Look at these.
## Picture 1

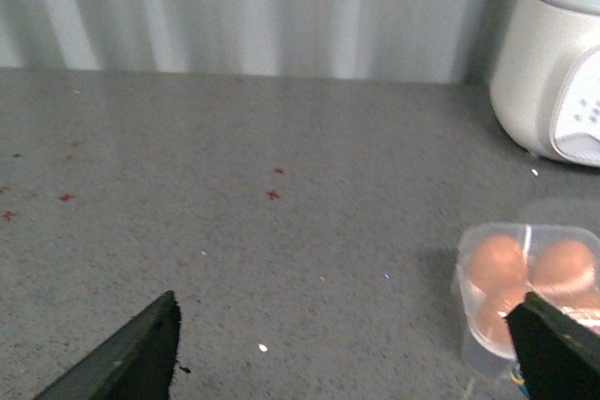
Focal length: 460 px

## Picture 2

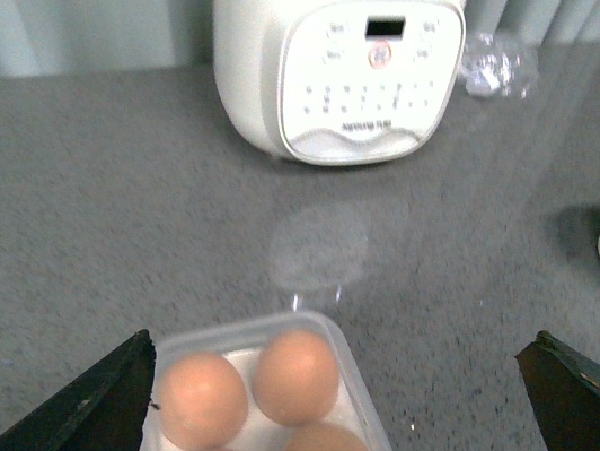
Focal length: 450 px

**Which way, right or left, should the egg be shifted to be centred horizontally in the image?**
right

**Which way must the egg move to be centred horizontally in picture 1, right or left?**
left

